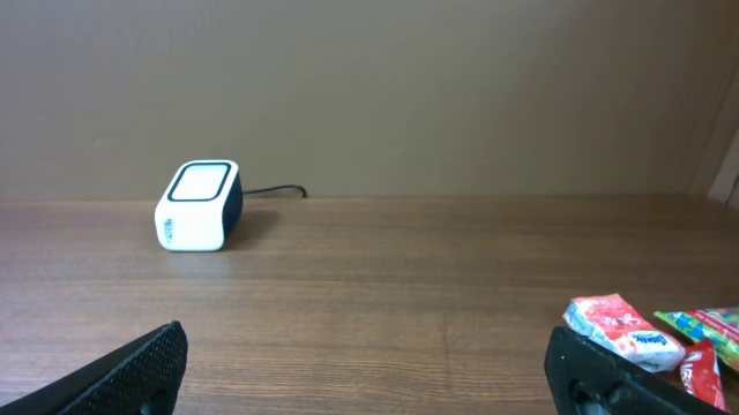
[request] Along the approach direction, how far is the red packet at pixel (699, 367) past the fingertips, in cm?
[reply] around 13.9 cm
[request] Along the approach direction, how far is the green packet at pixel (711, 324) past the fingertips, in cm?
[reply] around 17.5 cm
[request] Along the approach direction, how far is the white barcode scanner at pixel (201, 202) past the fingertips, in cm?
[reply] around 36.8 cm
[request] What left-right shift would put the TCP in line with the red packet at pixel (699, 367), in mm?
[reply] right: 256 mm
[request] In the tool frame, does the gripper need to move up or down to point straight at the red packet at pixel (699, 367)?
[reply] down
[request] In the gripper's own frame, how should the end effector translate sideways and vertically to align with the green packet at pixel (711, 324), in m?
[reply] right: 0.292 m, down: 0.151 m
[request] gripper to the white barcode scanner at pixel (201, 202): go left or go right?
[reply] left
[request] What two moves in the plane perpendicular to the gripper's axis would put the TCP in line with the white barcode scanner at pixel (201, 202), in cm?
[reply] left: 21.5 cm, down: 12.5 cm
